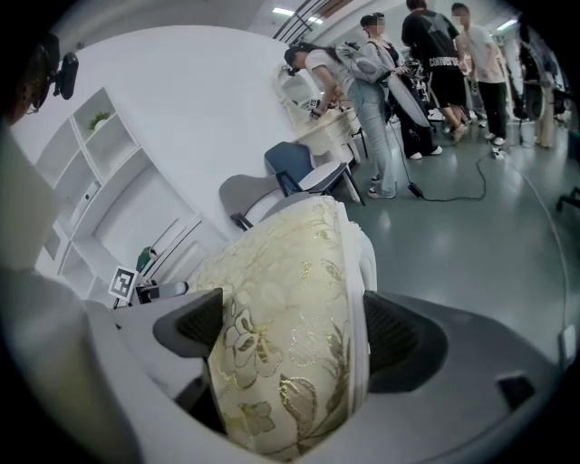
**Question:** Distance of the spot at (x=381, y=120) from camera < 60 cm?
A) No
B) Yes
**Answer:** A) No

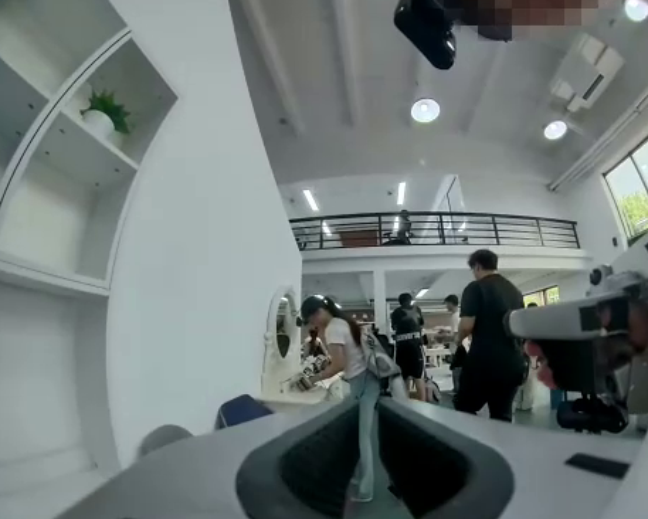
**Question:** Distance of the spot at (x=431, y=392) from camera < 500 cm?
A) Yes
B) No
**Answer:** A) Yes

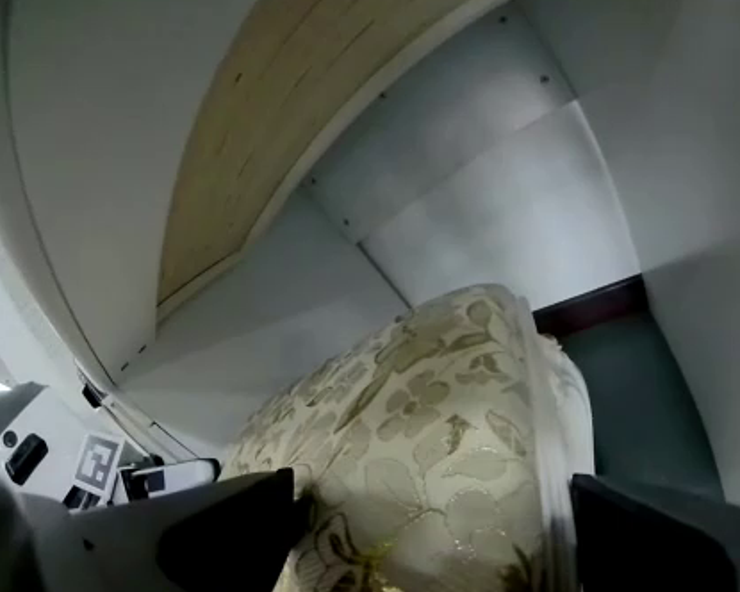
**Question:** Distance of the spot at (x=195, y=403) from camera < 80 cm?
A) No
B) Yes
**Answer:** B) Yes

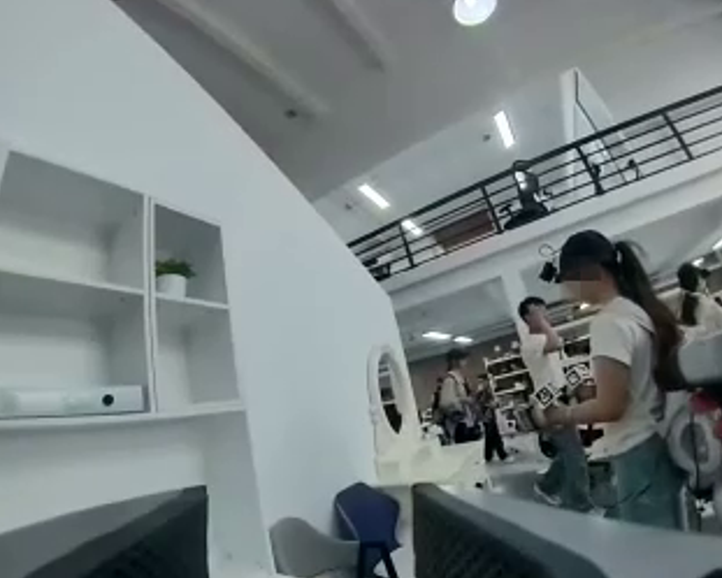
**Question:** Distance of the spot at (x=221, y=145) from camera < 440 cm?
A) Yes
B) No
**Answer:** A) Yes

